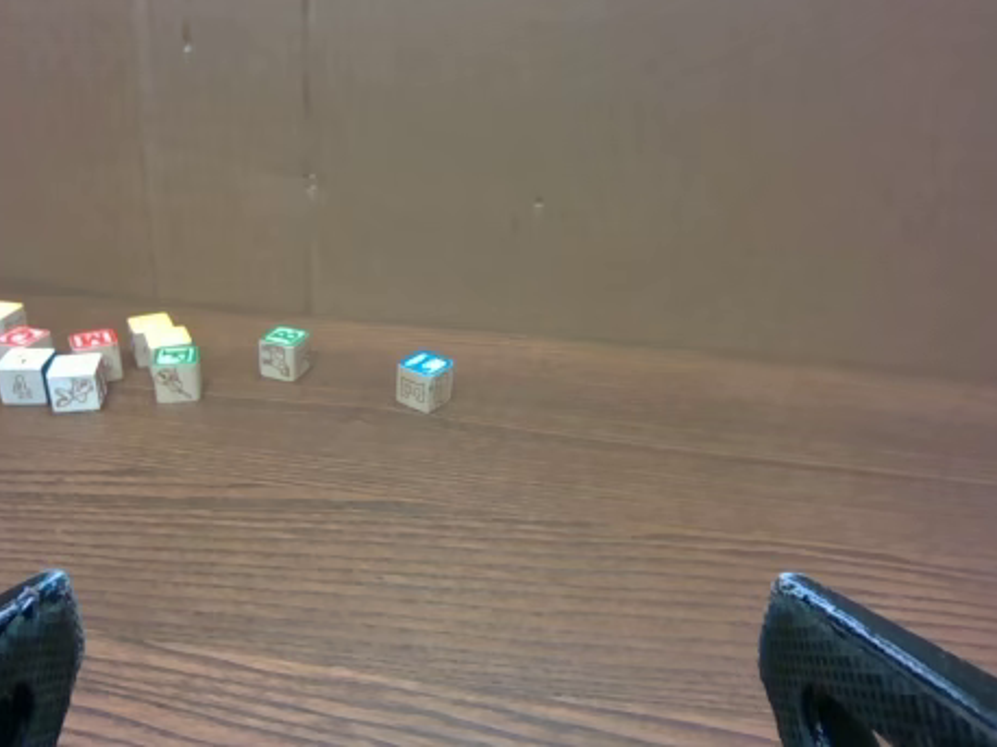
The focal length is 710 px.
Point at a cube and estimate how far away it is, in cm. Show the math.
Position in the image: (425, 369)
Edges: (421, 410), (428, 353)
Apparent size = √((428 − 421)² + (410 − 353)²) = 57 px
Physical size ≈ 4.0 cm
Distance = focal length × physical size / apparent size = 710 × 4.0 / 57 = 49.8 cm
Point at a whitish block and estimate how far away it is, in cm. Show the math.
Position in the image: (22, 364)
Edges: (25, 349), (25, 403)
Apparent size = 403 − 349 = 54 px
Physical size ≈ 3.7 cm
Distance = focal length × physical size / apparent size = 710 × 3.7 / 54 = 48.6 cm
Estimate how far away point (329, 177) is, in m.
0.594
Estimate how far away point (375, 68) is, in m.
0.552
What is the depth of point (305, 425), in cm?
47.7
